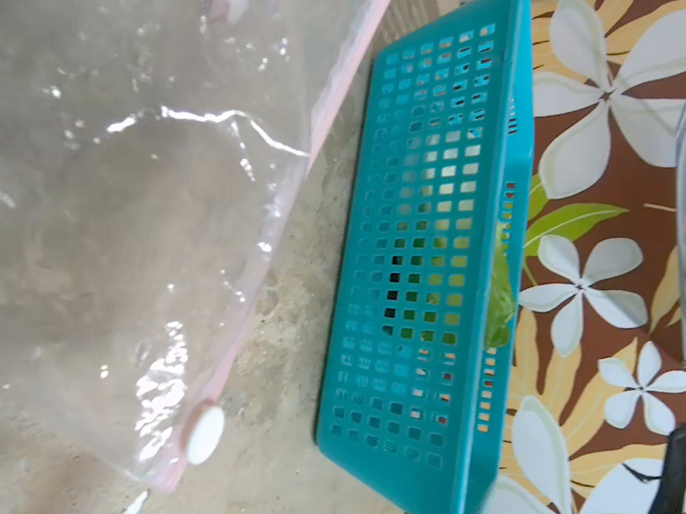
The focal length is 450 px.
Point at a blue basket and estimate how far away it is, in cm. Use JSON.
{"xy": [410, 423], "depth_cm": 25.3}
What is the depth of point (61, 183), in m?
0.134
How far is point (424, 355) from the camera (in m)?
0.256
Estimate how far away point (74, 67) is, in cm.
13.4
